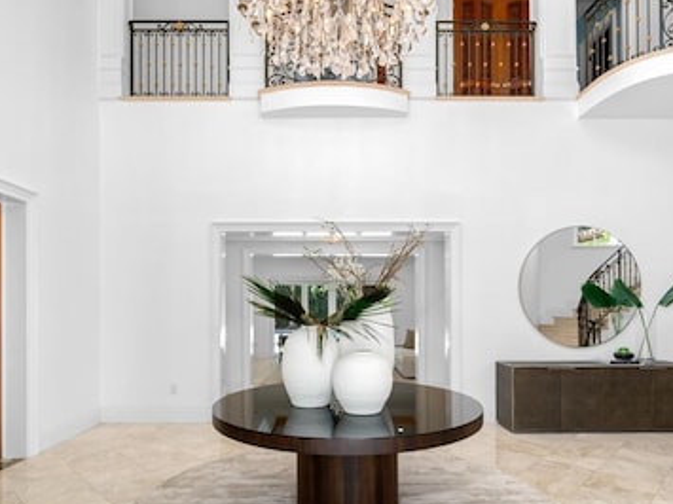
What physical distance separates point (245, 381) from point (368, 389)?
16.6 ft

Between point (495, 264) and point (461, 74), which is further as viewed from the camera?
point (461, 74)

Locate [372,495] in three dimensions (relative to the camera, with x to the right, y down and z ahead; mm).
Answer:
(197, 1325, 3151)

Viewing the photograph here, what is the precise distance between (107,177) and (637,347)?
19.7 feet

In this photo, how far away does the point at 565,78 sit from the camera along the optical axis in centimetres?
659

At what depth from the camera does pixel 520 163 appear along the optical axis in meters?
6.48

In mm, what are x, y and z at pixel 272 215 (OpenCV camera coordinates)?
(-686, -383, 6475)

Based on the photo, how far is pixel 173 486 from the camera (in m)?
4.02

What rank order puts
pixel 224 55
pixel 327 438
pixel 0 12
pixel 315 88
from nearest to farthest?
1. pixel 327 438
2. pixel 0 12
3. pixel 315 88
4. pixel 224 55

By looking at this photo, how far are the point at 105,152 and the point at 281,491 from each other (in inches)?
170

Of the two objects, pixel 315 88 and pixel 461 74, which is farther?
pixel 461 74

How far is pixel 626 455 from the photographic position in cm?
483

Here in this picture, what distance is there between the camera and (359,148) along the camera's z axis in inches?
256

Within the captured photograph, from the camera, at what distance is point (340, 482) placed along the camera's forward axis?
3.13 metres

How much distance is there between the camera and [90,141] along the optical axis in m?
6.28

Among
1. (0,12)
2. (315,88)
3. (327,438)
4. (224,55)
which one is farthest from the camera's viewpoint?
(224,55)

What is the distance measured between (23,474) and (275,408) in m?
2.30

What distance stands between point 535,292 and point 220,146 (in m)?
3.73

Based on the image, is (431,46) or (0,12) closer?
(0,12)

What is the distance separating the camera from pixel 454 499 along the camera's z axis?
3.68m

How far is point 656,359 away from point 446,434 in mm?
4633

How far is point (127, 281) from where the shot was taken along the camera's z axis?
21.0 feet

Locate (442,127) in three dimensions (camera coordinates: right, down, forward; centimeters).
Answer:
(114, -132, 651)
